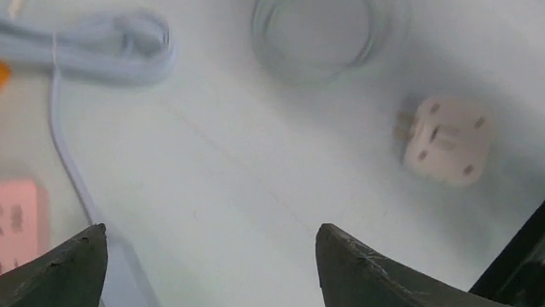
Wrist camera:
Q: If this photo were rotated 90 degrees clockwise, would the pink plug seen at column 14, row 212 end up nearer the top or bottom?
A: Top.
Q: An instruction says 'move ___ from the white square plug adaptor seen at column 449, row 134 to reach the pink plug seen at column 14, row 212' in the camera's view. Which word would make it wrong, right or left?
A: Right.
Q: Should a centred tool travel away from or towards the right side of the frame to grab the white square plug adaptor seen at column 449, row 134?
A: Towards.
